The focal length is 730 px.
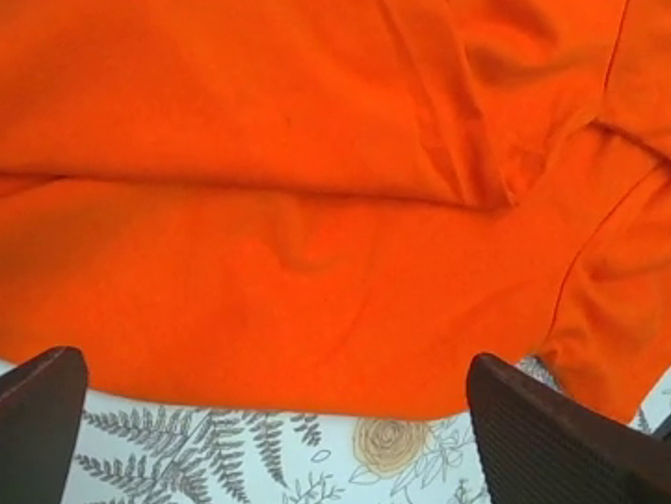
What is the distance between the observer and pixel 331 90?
10.69 inches

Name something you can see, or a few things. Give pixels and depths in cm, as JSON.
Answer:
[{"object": "shirt", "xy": [255, 105], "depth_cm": 24.9}]

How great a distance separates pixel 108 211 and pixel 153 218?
18 mm

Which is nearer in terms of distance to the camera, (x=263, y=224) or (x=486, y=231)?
(x=263, y=224)

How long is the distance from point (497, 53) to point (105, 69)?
16.5 cm

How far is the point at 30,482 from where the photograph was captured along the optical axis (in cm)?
11.4

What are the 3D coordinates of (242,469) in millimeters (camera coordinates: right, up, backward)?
(-39, -91, -301)

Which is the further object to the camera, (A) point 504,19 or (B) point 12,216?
(A) point 504,19

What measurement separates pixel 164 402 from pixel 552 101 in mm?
213

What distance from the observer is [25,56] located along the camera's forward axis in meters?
0.206

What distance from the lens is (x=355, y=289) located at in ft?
1.007

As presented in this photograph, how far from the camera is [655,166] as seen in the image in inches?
14.55

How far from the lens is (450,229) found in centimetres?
32.5

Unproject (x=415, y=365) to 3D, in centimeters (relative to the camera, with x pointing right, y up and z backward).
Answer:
(3.4, -5.0, -32.2)

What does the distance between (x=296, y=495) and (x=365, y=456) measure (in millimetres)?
36

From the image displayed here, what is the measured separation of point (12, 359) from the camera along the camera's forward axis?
0.791 feet

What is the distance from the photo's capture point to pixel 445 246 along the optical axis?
325mm
